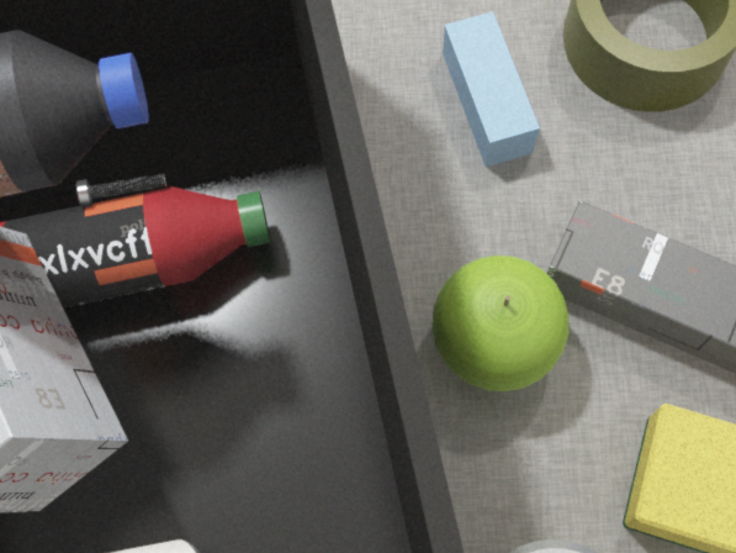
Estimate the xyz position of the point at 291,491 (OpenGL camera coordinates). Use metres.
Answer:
(-0.042, -0.118, -0.576)

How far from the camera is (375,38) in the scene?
0.673m

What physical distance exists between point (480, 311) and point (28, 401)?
0.224 metres

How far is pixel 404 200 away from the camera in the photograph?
0.635m

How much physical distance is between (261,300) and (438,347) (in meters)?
0.112

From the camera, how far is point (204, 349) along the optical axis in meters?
0.604

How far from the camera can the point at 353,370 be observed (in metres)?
0.598

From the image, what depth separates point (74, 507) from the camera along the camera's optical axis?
57.6 centimetres

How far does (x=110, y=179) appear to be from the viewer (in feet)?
2.103

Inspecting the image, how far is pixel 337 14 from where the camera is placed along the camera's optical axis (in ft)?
2.229

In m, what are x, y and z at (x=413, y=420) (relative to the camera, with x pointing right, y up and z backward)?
(0.016, -0.050, -0.368)

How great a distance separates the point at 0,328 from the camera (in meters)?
0.482

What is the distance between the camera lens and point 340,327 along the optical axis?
1.989 ft

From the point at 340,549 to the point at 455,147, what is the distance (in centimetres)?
24.9

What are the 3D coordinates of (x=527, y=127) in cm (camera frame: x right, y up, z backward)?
(9.2, 8.6, -61.3)
